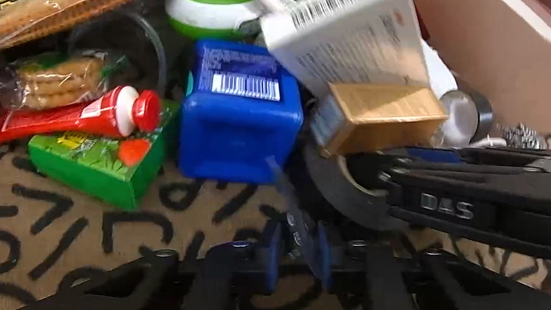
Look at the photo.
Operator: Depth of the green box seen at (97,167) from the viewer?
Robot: 5.2 inches.
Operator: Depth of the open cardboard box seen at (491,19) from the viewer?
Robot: 10.3 inches.
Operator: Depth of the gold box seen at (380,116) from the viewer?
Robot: 6.5 inches.
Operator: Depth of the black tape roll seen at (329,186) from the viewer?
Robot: 6.9 inches.
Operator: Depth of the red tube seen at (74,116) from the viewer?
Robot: 5.2 inches.
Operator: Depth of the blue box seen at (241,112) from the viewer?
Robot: 5.9 inches.
